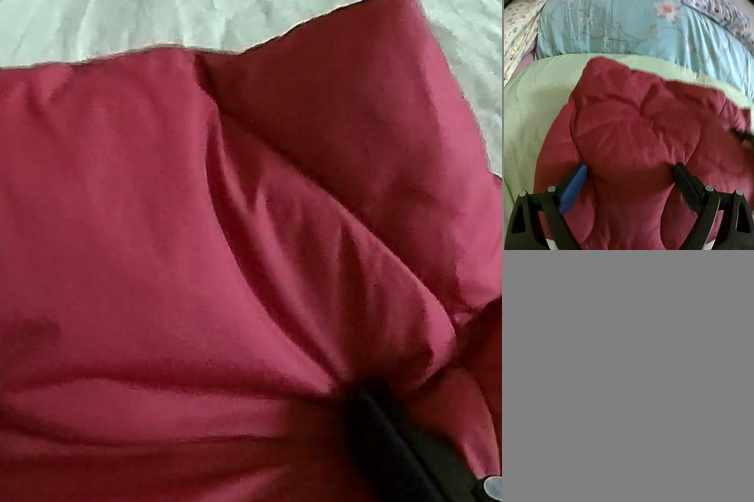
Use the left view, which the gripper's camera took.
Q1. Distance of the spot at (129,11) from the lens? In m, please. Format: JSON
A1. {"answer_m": 0.250}

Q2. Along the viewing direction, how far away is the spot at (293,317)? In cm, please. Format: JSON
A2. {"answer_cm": 11.0}

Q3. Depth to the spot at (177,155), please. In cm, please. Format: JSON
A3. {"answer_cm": 11.7}

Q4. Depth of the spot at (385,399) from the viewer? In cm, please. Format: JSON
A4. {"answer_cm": 10.1}

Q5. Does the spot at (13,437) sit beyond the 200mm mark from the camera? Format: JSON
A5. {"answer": false}

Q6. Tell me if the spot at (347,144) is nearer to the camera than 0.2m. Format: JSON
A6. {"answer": true}

